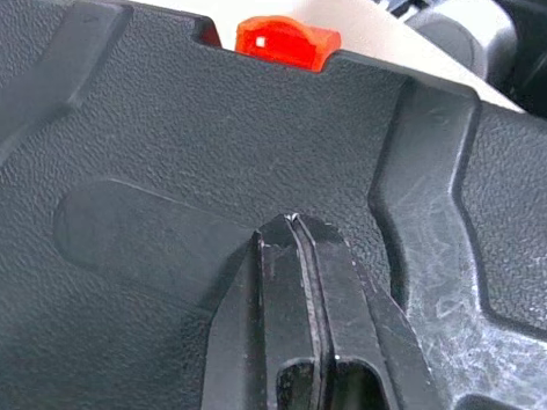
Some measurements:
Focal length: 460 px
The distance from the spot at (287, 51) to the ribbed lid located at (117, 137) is 57 millimetres.
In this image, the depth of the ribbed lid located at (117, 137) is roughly 116 millimetres.
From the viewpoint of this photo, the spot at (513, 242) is 104 millimetres away.
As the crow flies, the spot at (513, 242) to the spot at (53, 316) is 103 millimetres.
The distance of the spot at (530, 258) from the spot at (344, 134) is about 50 millimetres.
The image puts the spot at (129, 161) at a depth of 113 millimetres.
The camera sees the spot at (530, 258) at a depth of 102 millimetres.
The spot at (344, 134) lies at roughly 114 millimetres from the camera.
